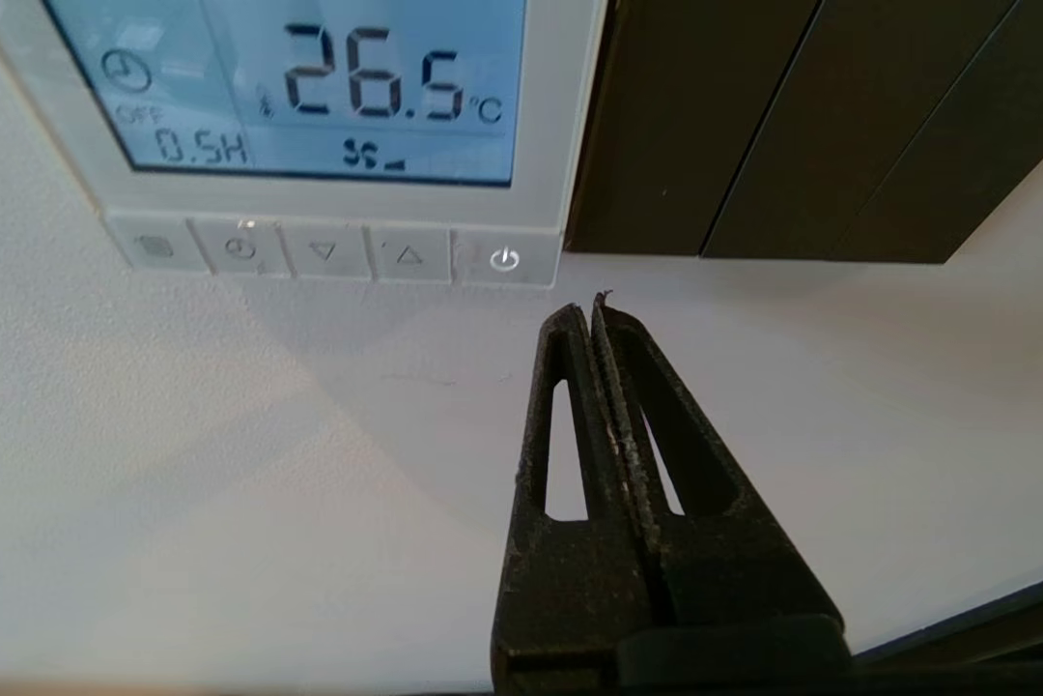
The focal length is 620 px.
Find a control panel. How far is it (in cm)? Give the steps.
Pixel: (555, 207)
Opposite edges: (59, 144), (580, 144)
Size in the image = 580 - 59 = 521 px
Physical size ≈ 8.4 cm
Distance from the camera = focal length × physical size / size in the image = 620 × 8.4 / 521 = 10.0 cm
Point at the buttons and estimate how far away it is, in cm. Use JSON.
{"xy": [503, 259], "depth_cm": 11.9}
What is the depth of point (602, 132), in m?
0.103
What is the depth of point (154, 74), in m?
0.090
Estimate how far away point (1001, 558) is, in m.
0.310
